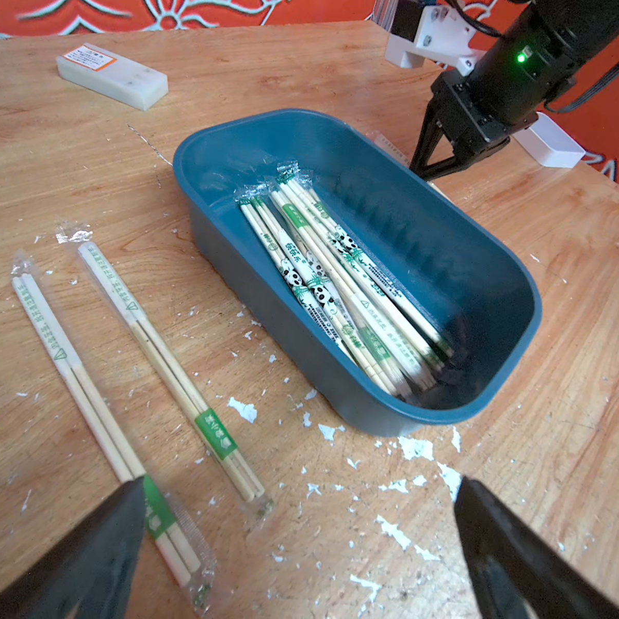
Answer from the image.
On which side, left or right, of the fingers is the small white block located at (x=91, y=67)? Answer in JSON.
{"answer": "left"}

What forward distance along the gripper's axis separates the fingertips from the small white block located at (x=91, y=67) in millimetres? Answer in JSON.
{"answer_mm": 353}

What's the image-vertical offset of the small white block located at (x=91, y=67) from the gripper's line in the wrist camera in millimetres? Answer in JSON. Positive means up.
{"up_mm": 126}

